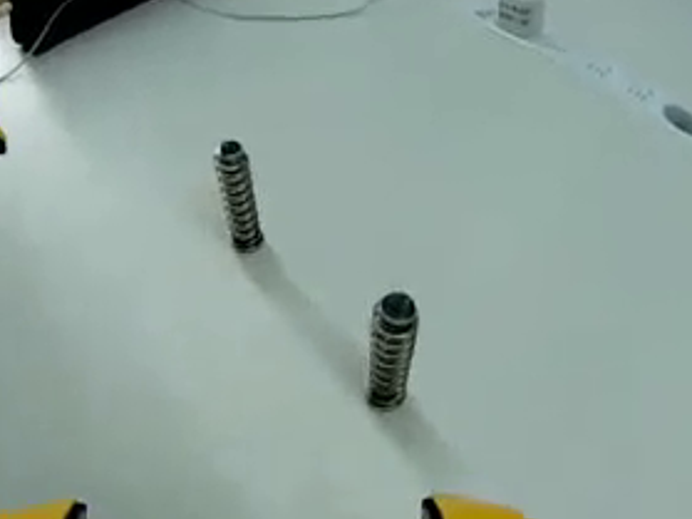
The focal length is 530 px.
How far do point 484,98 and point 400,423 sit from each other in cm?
24.6

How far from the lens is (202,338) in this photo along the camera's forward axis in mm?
219

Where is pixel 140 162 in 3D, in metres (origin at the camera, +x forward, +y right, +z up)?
(0.303, -0.127, 0.061)

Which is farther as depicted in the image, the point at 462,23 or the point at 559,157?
the point at 462,23

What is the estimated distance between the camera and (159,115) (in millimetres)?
340

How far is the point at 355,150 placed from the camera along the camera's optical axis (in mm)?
307

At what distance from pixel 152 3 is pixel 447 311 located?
19.12 inches

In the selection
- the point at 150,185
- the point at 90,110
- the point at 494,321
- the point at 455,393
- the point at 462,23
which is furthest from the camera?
the point at 462,23

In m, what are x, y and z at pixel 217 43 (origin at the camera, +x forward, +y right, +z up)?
(0.416, -0.107, 0.188)

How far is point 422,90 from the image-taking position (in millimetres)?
354

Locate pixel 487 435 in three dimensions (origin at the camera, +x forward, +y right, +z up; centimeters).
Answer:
(19.1, 5.7, -6.8)

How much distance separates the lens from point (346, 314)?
22.9 centimetres

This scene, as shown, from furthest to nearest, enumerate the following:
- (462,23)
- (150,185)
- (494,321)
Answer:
1. (462,23)
2. (150,185)
3. (494,321)

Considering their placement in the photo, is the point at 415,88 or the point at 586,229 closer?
the point at 586,229

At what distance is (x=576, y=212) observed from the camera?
0.898 feet

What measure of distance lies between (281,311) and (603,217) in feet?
0.615

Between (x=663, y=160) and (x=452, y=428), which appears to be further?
(x=663, y=160)

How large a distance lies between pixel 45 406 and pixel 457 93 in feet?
1.053

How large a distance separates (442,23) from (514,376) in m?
0.347

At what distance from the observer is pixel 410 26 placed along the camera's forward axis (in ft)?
1.412

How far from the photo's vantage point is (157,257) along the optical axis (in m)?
0.251

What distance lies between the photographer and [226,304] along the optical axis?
23.2cm
